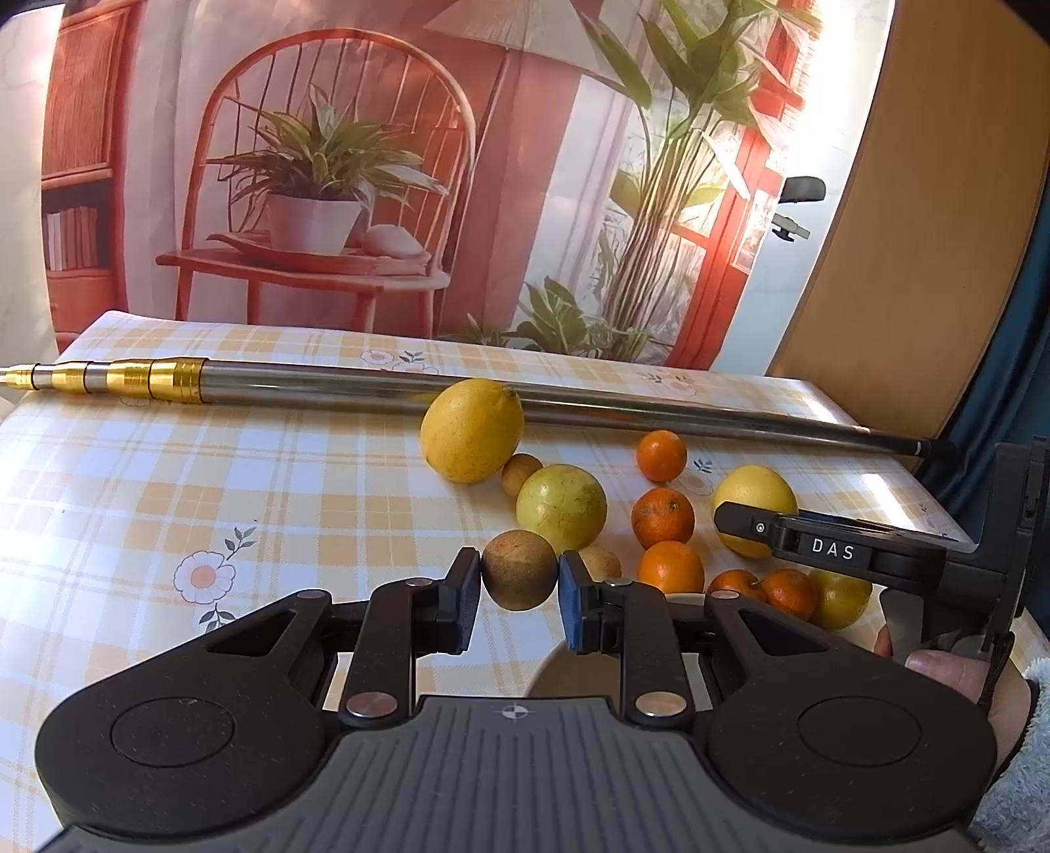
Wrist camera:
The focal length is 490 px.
Is it the big lemon at column 472, row 428 or the small brown fruit at column 519, row 563 that's farther from the camera?
the big lemon
i wonder if the big lemon at column 472, row 428 is wider than 100mm
no
Along the viewing direction, how far away is the long metal pole (millimetres)?
roughly 265mm
How far into the scene is the greenish-yellow fruit at column 563, row 504, counting from the camera (millimetres)?
roughly 241mm
